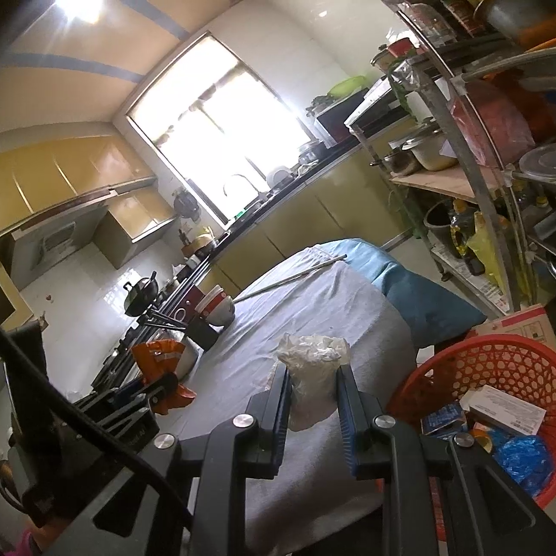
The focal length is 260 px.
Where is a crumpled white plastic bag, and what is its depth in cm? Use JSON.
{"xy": [312, 363], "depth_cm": 11.7}
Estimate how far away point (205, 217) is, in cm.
220.1
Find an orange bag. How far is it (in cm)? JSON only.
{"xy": [161, 354], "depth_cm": 20.9}
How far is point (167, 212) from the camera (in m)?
2.044
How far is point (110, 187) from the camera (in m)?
1.285
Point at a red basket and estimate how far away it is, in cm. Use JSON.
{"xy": [498, 354], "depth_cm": 26.8}
